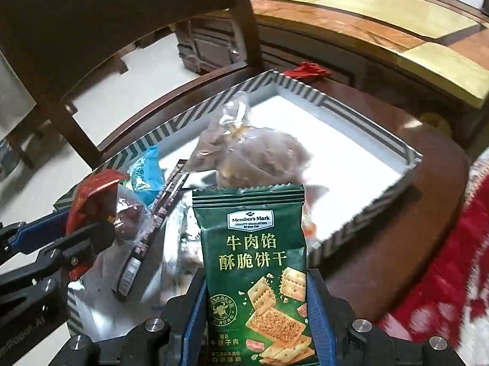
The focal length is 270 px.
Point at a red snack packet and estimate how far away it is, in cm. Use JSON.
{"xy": [94, 202], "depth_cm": 13.5}
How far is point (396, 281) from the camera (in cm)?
17.8
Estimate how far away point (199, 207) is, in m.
0.12
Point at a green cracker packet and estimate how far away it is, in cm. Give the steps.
Location: (251, 232)
Endpoints: (207, 290), (305, 281)
Size in the image = √((305 − 207)² + (290 − 281)²) = 98 px
Real size ≈ 4.1 cm
Distance = focal length × real size / size in the image = 270 × 4.1 / 98 = 11.3 cm
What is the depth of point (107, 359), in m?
0.06
